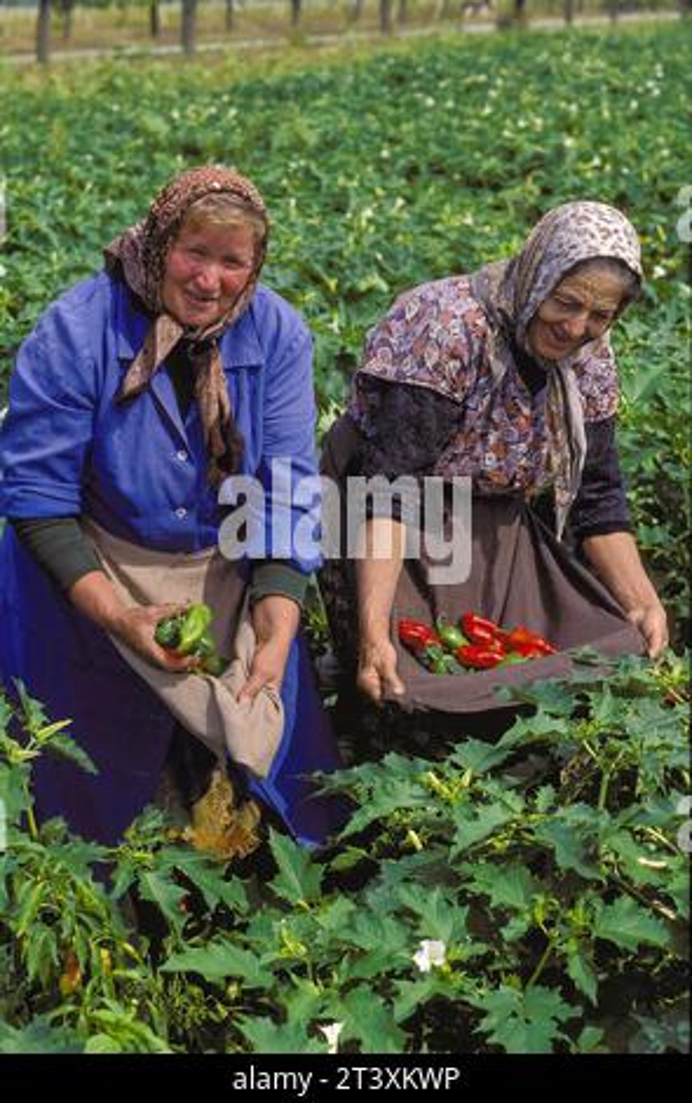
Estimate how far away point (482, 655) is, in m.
3.625
